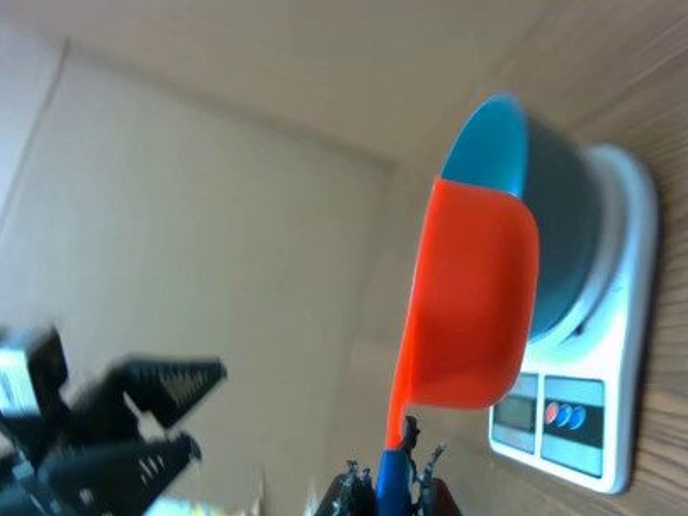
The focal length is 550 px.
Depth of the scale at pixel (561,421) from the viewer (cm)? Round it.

35 cm

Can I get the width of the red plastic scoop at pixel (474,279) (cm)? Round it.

3 cm

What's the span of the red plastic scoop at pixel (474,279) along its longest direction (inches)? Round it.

2 in

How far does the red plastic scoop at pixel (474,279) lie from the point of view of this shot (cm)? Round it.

13 cm

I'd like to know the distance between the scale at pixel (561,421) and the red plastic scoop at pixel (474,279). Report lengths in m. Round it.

0.25 m

